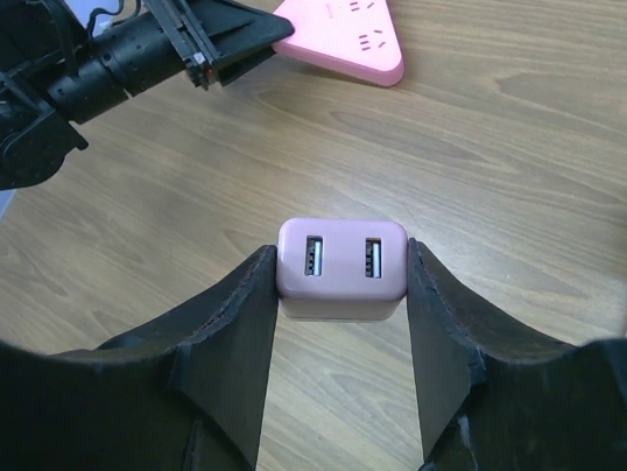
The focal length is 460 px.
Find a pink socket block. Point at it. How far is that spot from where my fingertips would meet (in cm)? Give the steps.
Where the fingertips would meet: at (343, 254), depth ≈ 14.9 cm
Pink socket block: at (338, 13), depth ≈ 43.3 cm
Forward = object depth - fingertip depth = 43.3 - 14.9 = 28.4 cm
Right of the fingertips ≈ -1.5 cm
Down from the fingertips ≈ -19.0 cm
Total distance = sqrt(forward^2 + right^2 + down^2) = sqrt(28.4^2 + (-1.5)^2 + (-19.0)^2) = 34.2 cm
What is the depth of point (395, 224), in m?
0.142
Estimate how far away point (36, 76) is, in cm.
35.3
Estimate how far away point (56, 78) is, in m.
0.362
